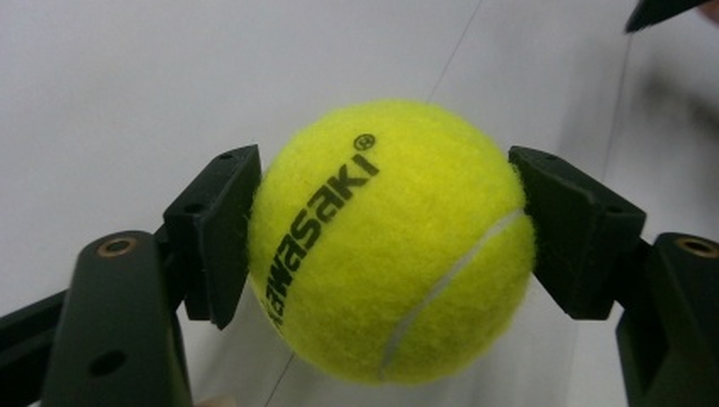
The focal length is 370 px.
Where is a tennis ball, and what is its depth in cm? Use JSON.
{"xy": [392, 234], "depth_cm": 6.8}
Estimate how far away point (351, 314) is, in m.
0.070
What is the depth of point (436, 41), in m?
0.187
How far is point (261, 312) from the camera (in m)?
0.116
